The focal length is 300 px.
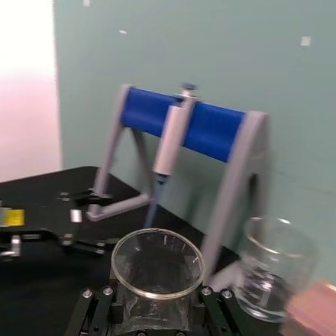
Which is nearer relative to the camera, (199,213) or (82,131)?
(199,213)

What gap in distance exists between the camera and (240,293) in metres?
0.436

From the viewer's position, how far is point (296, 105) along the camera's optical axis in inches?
17.12

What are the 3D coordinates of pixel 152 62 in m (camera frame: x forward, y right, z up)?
(0.639, -0.032, 0.224)

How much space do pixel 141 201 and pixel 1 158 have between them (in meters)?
0.593

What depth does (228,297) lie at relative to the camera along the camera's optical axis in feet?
0.489

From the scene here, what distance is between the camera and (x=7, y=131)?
37.95 inches

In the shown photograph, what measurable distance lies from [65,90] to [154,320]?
968 millimetres

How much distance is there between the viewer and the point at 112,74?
761mm

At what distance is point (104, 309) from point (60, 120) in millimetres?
1027

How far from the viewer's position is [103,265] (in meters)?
0.488

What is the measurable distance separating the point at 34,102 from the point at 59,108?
9.3cm

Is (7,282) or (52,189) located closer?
(7,282)

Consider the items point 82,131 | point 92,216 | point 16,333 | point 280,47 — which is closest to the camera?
point 16,333

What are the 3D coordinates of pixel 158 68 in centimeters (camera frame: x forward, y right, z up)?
(63.0, -2.1, 20.8)

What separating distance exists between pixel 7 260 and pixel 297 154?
0.481m

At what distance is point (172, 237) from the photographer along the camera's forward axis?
17.2 cm

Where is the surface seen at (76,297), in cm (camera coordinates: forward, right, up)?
(41.6, -13.0, -18.7)

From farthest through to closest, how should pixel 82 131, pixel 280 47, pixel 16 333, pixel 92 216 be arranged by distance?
pixel 82 131 → pixel 92 216 → pixel 280 47 → pixel 16 333

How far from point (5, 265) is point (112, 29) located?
57.5 cm

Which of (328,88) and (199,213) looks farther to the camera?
(199,213)

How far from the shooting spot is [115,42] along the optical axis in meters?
0.726

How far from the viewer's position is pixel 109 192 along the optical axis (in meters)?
0.747
